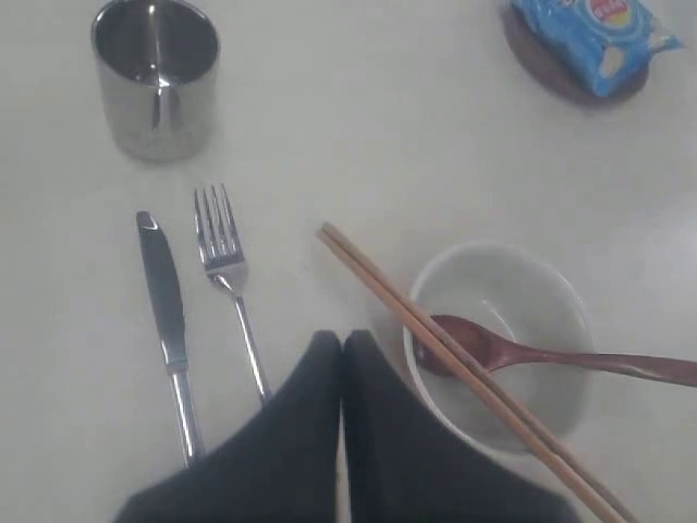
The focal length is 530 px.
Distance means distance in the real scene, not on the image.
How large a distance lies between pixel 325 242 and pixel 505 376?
148 mm

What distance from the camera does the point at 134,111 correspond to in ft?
0.996

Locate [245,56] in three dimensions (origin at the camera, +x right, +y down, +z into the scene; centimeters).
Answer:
(-7.8, -14.0, 41.5)

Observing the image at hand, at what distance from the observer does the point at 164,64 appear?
339 mm

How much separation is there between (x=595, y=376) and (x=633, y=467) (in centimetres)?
9.1

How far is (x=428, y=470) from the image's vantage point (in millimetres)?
62

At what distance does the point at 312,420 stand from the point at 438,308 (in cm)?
30.4

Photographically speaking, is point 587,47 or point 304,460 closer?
point 304,460

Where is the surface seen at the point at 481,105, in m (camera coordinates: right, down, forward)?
(0.118, -0.116, 0.472)

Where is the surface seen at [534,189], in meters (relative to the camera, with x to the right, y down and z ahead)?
(0.156, -0.041, 0.450)

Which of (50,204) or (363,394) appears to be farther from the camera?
(50,204)

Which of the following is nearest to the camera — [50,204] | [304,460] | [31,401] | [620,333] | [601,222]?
[304,460]

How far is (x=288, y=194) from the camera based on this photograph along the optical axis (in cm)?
37.6

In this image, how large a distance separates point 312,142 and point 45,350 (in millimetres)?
219

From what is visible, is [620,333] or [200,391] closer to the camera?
[200,391]

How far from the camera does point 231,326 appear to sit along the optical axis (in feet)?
1.066

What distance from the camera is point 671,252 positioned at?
468 mm

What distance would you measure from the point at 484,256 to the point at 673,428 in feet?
0.644

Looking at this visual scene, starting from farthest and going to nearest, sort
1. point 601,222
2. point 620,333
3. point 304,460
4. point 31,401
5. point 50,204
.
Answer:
point 601,222, point 620,333, point 50,204, point 31,401, point 304,460

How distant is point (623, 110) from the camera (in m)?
0.530

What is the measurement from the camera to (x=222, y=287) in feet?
1.088

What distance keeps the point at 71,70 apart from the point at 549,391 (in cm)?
38.0

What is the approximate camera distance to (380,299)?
0.338m
